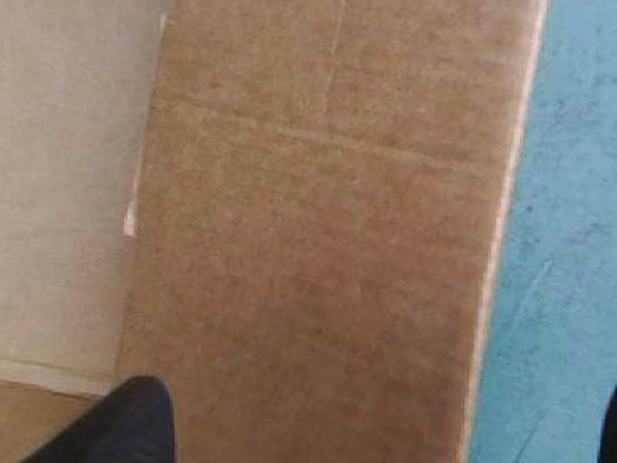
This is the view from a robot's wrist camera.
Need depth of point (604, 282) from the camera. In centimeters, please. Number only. 26.2
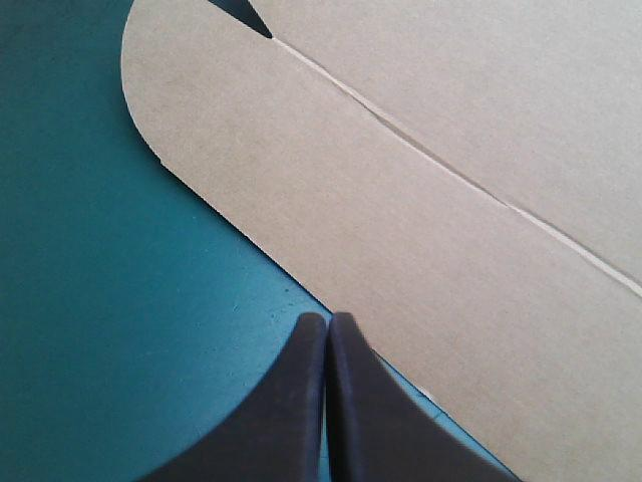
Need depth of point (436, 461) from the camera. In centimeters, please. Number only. 6.4
